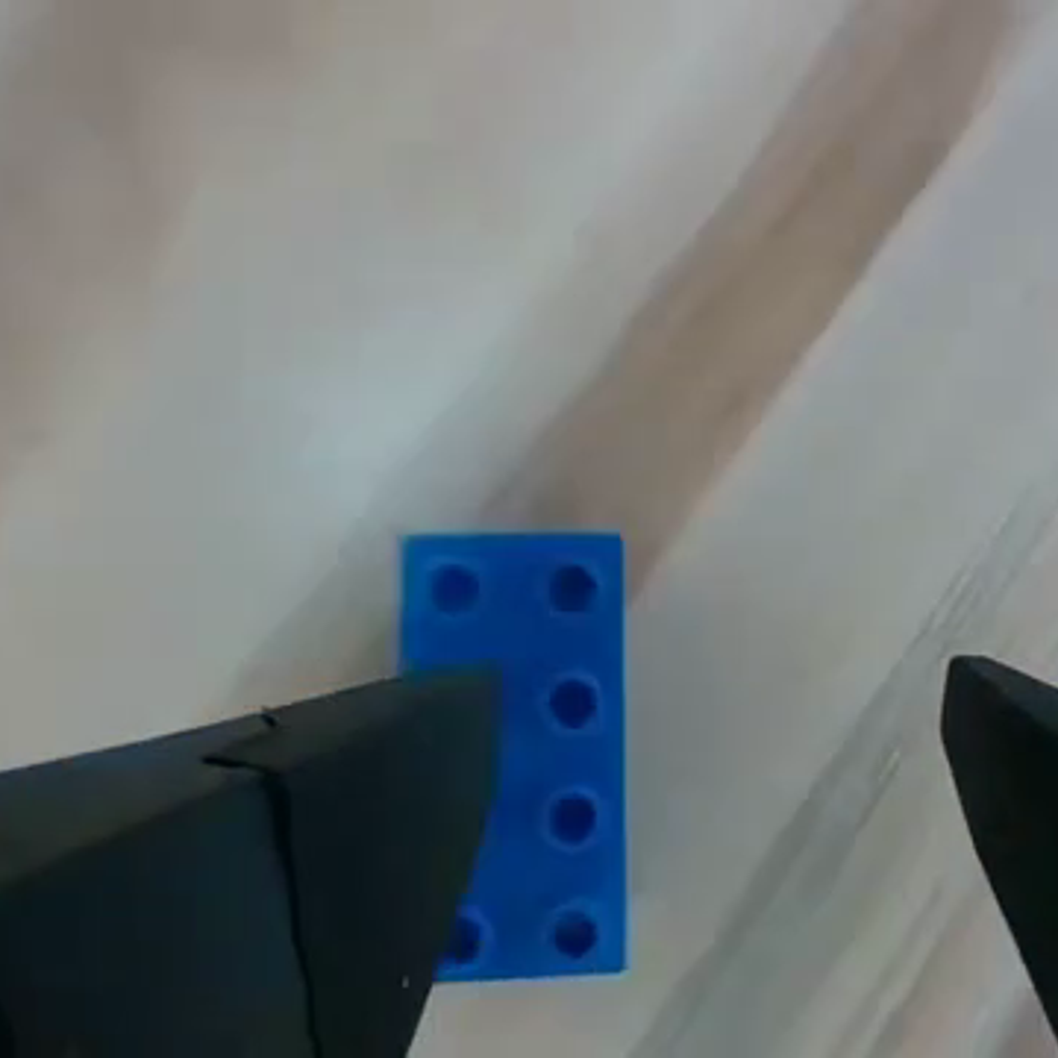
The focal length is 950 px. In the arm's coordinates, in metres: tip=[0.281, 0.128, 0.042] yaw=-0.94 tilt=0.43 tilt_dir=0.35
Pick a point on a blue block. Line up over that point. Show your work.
Blue block: pixel (512, 592)
Spot straight below the gripper: (645, 667)
Error right in the picture ≈ -0.023 m
Error up in the picture ≈ 0.013 m
Picture right, in the arm's axes = (cos(yaw), sin(yaw)) = (cos(-0.94), sin(-0.94)) = (0.590, -0.808)
Picture up, in the arm's axes = (-sin(yaw), cos(yaw)) = (0.808, 0.590)
Move = error right · picture right + error up · picture up = -0.023 · (0.590, -0.808) + 0.013 · (0.808, 0.590) = (-0.003, 0.026) m
Goal = tip + move = (0.281, 0.128) + (-0.003, 0.026) = (0.278, 0.154) m
Length of the move = √((-0.003)² + 0.026²) = 0.026 m
Lined up to begin with (within 0.02 m)? 0.026 ≥ 0.02, so no
